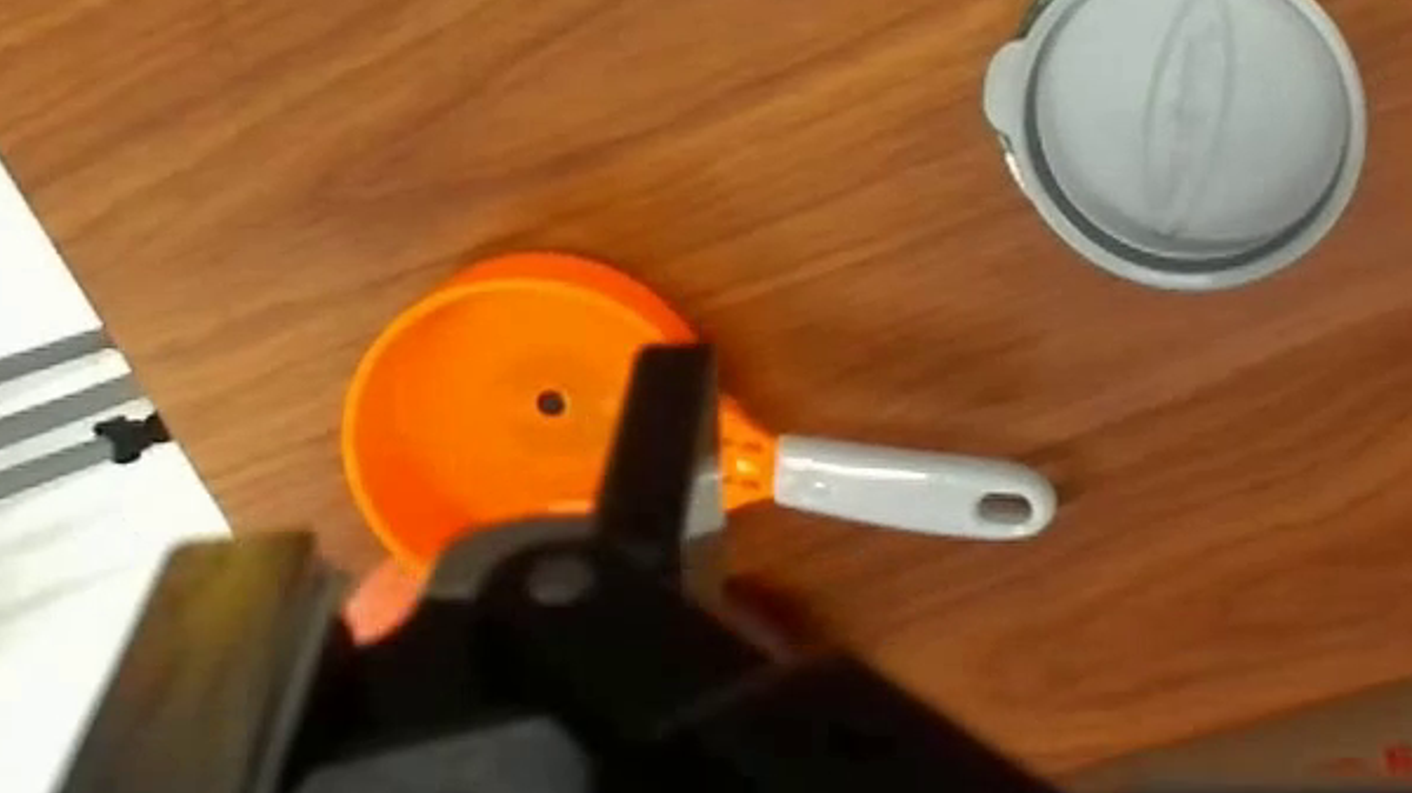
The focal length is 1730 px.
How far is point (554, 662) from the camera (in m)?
0.11
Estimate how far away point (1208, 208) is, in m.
0.32
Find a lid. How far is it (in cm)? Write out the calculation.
Pixel: (1175, 109)
Opposite edges: (1055, 224), (1321, 11)
Size in pixels = √((1321 - 1055)² + (224 - 11)²) = 341 px
Real size ≈ 6.3 cm
Distance from the camera = focal length · real size / size in pixels = 1730 · 6.3 / 341 = 32.0 cm
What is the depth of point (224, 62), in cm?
41.3
